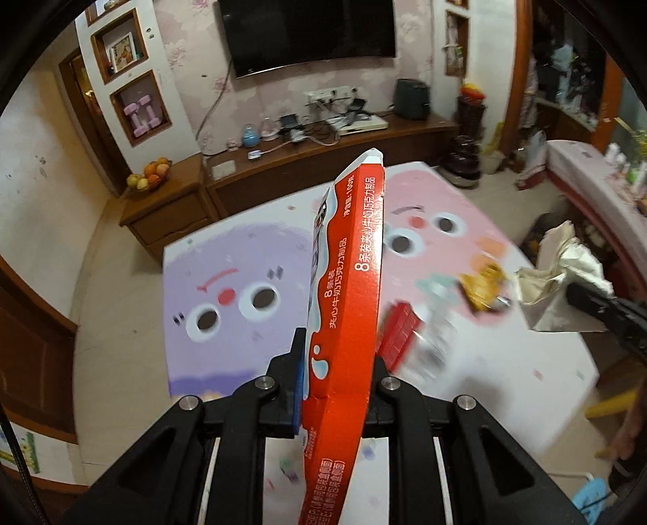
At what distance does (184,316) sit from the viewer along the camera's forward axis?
0.367 m

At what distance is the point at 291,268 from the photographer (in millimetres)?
403

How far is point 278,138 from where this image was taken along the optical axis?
136.0 centimetres

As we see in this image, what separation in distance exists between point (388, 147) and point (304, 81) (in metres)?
0.686

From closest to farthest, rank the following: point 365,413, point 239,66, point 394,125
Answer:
point 365,413, point 239,66, point 394,125

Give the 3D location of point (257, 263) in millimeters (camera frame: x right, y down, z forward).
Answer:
(-111, -16, 417)

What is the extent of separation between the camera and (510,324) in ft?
0.985

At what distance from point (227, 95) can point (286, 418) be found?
159.7 cm

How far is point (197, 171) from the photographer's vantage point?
3.426ft

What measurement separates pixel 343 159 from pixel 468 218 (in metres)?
1.066

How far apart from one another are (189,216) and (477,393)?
50.49 inches

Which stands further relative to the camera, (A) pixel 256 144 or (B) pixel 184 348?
(A) pixel 256 144

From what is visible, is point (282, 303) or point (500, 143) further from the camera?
point (500, 143)

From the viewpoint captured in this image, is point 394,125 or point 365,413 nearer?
point 365,413

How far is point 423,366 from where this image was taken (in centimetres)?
28.9

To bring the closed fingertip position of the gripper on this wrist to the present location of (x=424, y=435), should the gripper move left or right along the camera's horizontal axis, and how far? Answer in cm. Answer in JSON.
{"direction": "right", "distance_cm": 2.6}

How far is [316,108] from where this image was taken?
1371 millimetres

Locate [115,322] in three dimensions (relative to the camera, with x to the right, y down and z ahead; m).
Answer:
(-1.288, 0.309, 1.129)

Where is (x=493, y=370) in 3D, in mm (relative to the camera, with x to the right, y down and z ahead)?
(237, 136, 267)

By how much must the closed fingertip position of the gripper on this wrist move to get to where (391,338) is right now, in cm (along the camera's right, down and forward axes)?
(7.9, 4.1, 14.3)

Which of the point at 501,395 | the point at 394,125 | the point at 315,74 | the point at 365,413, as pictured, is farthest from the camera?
the point at 394,125

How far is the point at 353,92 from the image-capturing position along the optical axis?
4.491 ft

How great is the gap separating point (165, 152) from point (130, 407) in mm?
1403

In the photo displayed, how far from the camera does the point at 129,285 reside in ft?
4.228

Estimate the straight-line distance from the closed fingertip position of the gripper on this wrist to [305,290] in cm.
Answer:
24.7

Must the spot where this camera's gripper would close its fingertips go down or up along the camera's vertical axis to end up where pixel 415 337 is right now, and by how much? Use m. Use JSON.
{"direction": "down", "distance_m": 0.053}

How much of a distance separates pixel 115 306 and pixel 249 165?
49.00 inches
